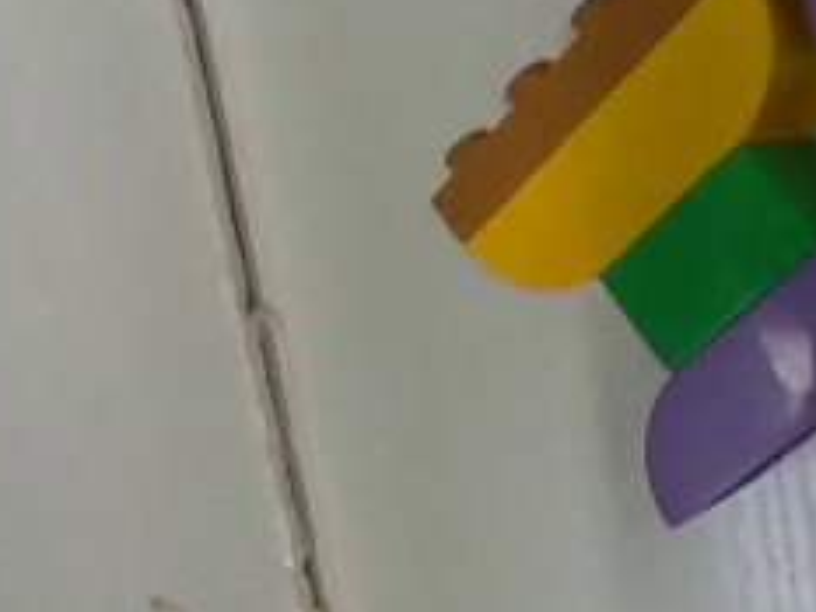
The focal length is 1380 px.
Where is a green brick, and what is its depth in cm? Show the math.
Pixel: (768, 204)
Edges: (694, 189), (767, 287)
Size in the image = √((767 - 694)² + (287 - 189)²) = 122 px
True size ≈ 1.8 cm
Distance from the camera = focal length · true size / size in the image = 1380 · 1.8 / 122 = 20.4 cm
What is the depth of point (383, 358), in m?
0.28
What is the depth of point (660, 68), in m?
0.20
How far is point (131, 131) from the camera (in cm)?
28.7
